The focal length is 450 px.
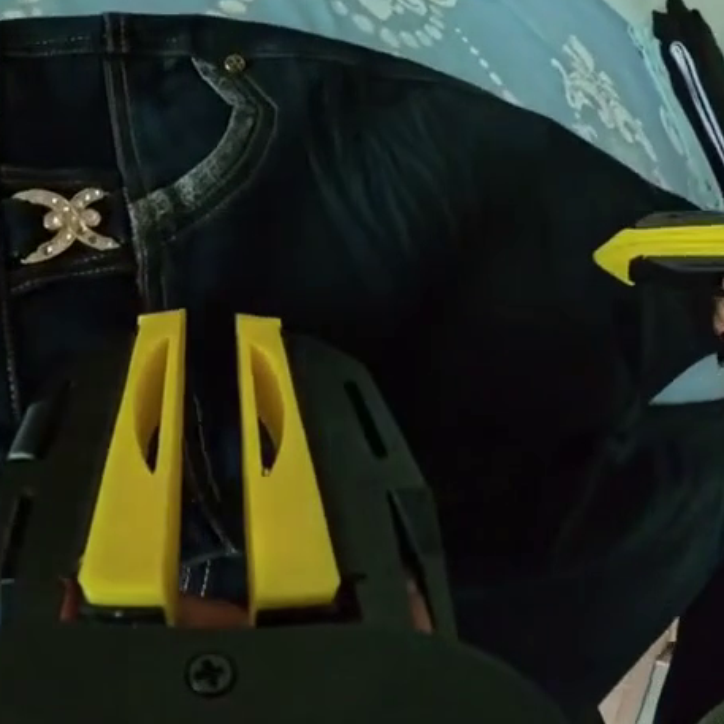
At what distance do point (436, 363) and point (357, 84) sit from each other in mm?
226

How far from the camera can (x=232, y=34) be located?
0.871 ft

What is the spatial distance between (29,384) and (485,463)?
298 mm

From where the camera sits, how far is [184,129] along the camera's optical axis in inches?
9.41

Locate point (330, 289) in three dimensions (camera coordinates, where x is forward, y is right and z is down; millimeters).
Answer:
(275, -19, -45)

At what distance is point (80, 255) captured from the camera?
0.188 metres

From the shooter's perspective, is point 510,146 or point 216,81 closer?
point 216,81

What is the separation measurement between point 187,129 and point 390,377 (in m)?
0.204

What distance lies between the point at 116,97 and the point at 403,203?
21.1 cm

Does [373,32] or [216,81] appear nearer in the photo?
[216,81]

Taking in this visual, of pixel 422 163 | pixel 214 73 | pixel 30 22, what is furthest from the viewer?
pixel 422 163

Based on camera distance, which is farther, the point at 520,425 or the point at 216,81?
the point at 520,425

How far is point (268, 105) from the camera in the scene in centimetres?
27.6

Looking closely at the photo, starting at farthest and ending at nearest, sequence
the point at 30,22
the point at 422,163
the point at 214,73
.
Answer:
the point at 422,163, the point at 214,73, the point at 30,22

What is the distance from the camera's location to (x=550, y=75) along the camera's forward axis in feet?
1.737

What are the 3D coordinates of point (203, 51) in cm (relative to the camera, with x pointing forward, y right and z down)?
(25.3, -9.6, -22.0)

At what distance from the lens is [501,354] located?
351 mm

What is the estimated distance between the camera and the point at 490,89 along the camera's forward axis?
0.439m

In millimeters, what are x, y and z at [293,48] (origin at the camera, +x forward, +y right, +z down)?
(295, -37, -243)

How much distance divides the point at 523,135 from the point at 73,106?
415mm

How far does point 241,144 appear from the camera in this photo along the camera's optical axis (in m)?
0.259

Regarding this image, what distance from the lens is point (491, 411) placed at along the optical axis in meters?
0.337

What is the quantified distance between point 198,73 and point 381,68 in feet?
0.547
